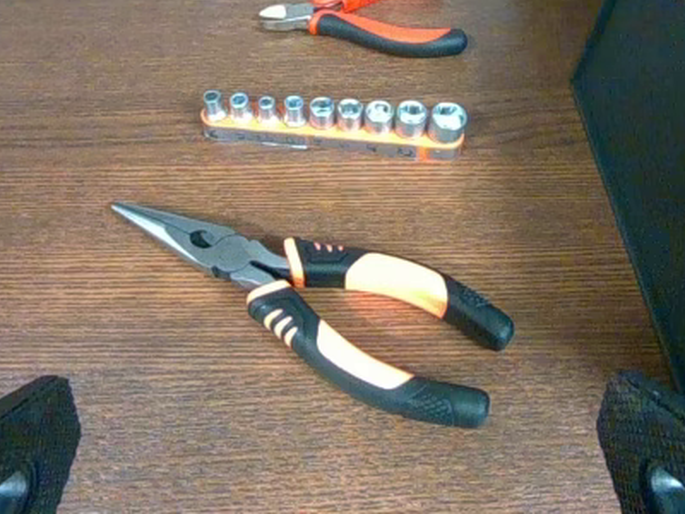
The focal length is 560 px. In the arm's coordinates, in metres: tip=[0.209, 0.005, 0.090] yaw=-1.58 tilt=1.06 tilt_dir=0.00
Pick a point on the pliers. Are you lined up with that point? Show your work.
Pliers: at (315, 264)
Going straight down, the gripper lands at: (343, 491)
Error right in the picture ≈ -0.011 m
Error up in the picture ≈ 0.075 m
Picture right, in the arm's axes = (cos(yaw), sin(yaw)) = (cos(-1.58), sin(-1.58)) = (-0.009, -1.000)
Picture up, in the arm's axes = (-sin(yaw), cos(yaw)) = (1.000, -0.009)
Move = error right × picture right + error up × picture up = -0.011 × (-0.009, -1.000) + 0.075 × (1.000, -0.009) = (0.075, 0.010) m
Target = tip + move = (0.209, 0.005) + (0.075, 0.010) = (0.284, 0.015) m
Length of the move = √(0.075² + 0.010²) = 0.076 m
Lined up (within 0.02 m)? 0.076 ≥ 0.02, so no
